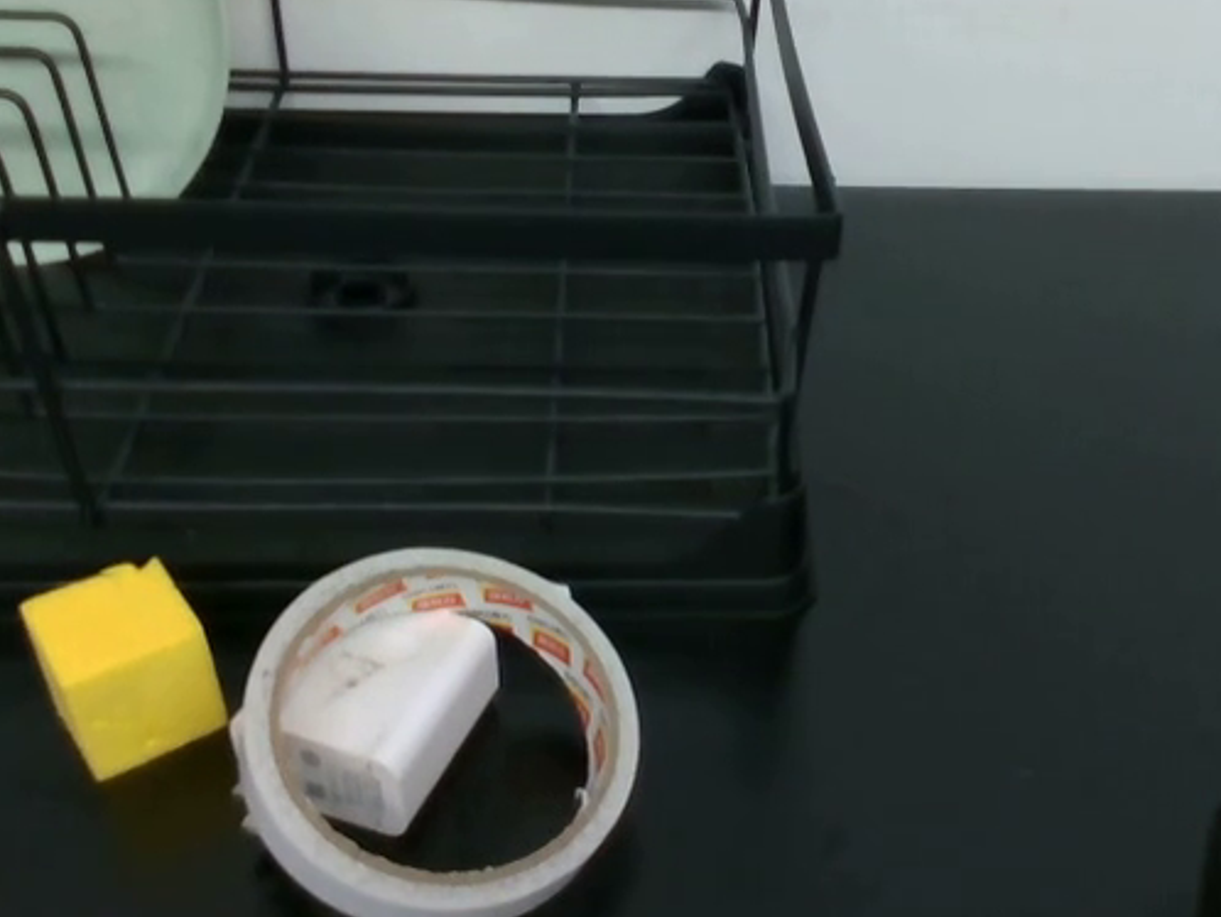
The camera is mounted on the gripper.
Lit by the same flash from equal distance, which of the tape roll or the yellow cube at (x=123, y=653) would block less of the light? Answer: the yellow cube
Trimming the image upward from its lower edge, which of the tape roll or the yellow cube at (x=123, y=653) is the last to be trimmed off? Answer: the yellow cube
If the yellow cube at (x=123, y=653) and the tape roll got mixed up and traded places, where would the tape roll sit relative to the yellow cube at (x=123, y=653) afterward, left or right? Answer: left
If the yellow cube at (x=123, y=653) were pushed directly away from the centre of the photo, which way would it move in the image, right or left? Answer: left
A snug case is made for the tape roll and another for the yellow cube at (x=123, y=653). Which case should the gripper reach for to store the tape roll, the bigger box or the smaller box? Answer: the bigger box
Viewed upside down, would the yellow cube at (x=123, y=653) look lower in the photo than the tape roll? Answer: yes
